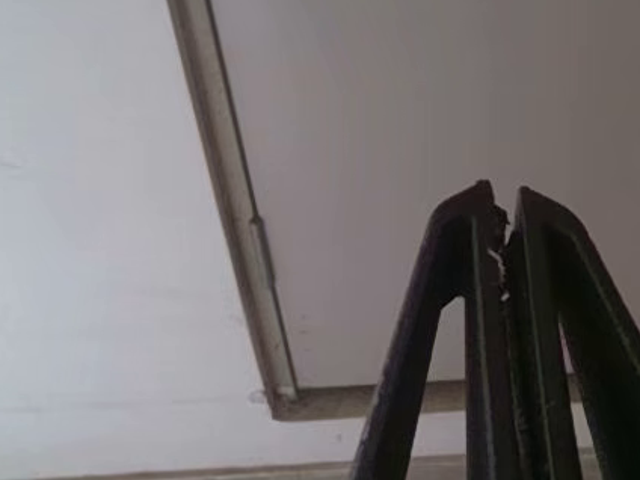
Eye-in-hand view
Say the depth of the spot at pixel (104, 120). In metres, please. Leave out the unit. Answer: 1.079
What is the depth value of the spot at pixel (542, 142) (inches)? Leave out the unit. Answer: 42.6
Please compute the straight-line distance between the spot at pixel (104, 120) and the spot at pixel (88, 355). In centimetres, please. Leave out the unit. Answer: 37.0
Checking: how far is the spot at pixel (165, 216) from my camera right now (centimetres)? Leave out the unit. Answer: 115.8
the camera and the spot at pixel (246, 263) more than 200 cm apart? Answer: No.
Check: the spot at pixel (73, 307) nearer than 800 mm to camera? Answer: No.
